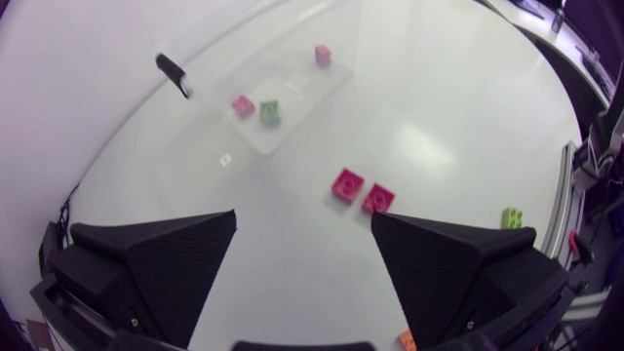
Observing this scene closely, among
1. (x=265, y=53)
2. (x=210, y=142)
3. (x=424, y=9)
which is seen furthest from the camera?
(x=424, y=9)

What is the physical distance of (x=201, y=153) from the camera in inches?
14.32

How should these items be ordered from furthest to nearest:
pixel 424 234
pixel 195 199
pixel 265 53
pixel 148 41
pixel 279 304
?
pixel 148 41 > pixel 195 199 > pixel 279 304 > pixel 265 53 > pixel 424 234

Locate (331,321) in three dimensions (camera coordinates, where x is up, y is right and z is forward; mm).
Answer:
(-198, 36, 216)

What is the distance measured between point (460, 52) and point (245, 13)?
1.535 feet

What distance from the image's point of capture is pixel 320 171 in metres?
0.31

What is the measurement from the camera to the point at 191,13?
1.448 feet

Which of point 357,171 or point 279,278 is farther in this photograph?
point 357,171

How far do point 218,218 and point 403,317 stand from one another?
0.26 m

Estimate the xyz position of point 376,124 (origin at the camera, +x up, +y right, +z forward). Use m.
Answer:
(0.054, 0.114, 0.326)

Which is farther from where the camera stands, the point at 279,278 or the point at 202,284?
the point at 279,278

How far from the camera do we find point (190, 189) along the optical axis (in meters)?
0.34

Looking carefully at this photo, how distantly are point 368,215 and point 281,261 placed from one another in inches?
4.96

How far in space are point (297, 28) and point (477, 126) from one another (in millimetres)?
327

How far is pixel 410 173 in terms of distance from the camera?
0.925ft

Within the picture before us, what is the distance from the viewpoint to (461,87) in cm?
32.9

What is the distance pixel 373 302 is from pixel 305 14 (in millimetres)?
332

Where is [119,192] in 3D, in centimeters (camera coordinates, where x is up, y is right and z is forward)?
(-7.5, -41.3, 36.8)

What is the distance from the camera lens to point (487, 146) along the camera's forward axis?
27.1 cm

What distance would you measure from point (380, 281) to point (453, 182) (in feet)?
0.56

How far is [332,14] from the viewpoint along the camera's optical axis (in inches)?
8.50

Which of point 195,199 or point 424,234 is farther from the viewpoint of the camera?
point 195,199

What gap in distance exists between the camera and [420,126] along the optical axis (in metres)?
0.31
